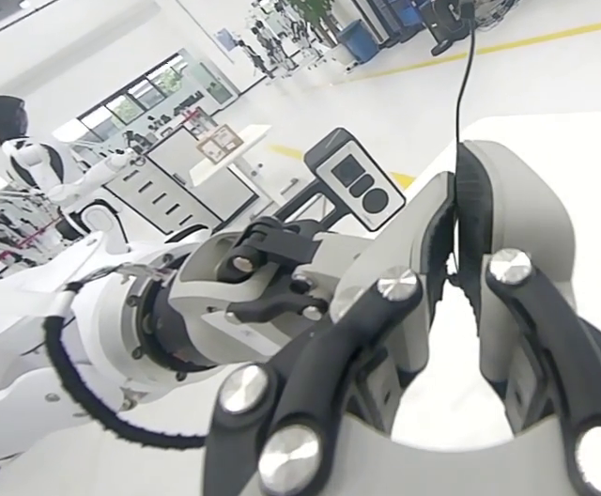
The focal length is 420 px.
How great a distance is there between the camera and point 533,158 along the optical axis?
0.54 metres

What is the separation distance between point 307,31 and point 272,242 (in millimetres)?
6324

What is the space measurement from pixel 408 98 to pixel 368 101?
0.72 meters

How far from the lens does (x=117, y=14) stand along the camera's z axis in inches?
265.12

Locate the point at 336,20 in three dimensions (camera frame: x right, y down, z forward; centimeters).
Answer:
(37.6, -289.1, 513.0)

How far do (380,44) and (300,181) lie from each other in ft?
8.52

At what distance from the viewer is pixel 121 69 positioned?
6863mm

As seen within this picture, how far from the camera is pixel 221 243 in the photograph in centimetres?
22.5

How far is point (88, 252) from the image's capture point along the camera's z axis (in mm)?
317

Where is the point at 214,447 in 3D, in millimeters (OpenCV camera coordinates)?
(-11, 29, 79)

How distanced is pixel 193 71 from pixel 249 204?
3.64 meters

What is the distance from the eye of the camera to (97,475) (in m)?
2.52

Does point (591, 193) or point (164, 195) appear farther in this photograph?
point (164, 195)

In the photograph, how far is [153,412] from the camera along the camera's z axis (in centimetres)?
259.1

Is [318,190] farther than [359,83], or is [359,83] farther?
[359,83]

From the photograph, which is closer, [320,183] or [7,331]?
[320,183]

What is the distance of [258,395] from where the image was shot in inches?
3.25
